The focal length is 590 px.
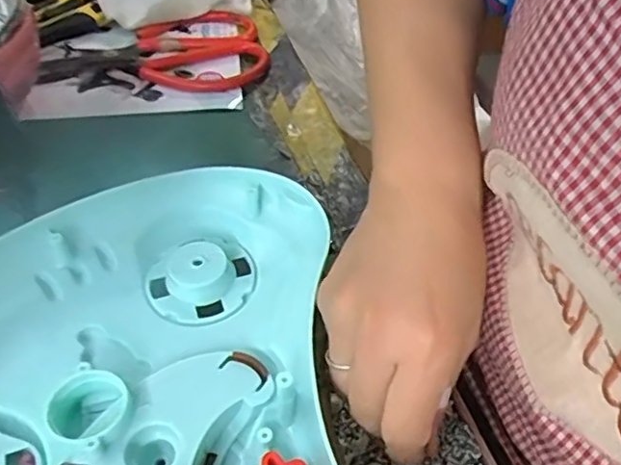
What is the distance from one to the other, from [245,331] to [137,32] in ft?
1.085

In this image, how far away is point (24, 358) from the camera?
28.6 cm

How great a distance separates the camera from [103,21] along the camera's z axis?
52.6 centimetres

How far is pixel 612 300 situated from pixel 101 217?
239 mm

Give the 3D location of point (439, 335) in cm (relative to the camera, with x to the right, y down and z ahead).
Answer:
(4.8, 3.9, 21.7)

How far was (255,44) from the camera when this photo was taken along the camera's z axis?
1.672 ft

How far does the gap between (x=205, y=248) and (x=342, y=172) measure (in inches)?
5.59

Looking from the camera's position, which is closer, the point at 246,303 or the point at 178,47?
the point at 246,303

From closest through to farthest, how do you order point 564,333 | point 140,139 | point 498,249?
point 564,333 → point 498,249 → point 140,139

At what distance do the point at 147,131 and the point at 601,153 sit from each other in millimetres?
364

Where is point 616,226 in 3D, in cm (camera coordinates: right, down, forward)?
(8.6, -0.2, 15.6)

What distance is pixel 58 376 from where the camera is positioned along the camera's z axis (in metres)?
0.281

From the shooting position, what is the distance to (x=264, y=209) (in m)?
0.323

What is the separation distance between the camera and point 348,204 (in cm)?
40.5

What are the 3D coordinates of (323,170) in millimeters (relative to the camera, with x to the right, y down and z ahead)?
(10, -43, 424)

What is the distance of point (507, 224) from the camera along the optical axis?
271 mm

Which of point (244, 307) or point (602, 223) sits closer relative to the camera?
point (602, 223)

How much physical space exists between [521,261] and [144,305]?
182mm

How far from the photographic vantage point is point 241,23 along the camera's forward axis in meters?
0.538

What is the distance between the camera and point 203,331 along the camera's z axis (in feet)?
0.965

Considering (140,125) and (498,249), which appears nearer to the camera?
(498,249)

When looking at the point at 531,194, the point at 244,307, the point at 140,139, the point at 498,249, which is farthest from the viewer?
the point at 140,139

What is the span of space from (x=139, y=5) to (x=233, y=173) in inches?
10.86
